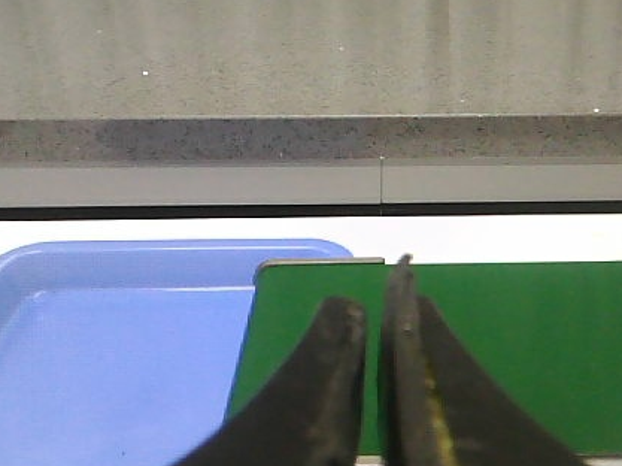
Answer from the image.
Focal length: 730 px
- Using depth, how far is the spot at pixel 41,239 from the spot at pixel 115,360? Reply in plain English.
- distance from the spot at pixel 41,239 to the spot at pixel 115,360 is roughly 18.5 cm
- The spot at pixel 358,465 — depth? Reply in plain English.
- From the lens, the spot at pixel 358,465 is about 25.0 cm away.
- Based on this photo, what's the distance between the spot at pixel 90,138 and the spot at pixel 358,465? Reply in plain English.
- A string stretched from the spot at pixel 90,138 to the spot at pixel 358,465 would measure 44.6 cm.
- Where along the depth axis is the spot at pixel 90,138, counting from the camera? Reply in plain English.
- Measured from the camera, the spot at pixel 90,138 is 61.9 cm away.
- Can you tell me whether the spot at pixel 51,138 or the spot at pixel 191,353 is closer to the camera? Reply in plain English.
- The nearer to the camera, of the spot at pixel 51,138 and the spot at pixel 191,353, is the spot at pixel 191,353.
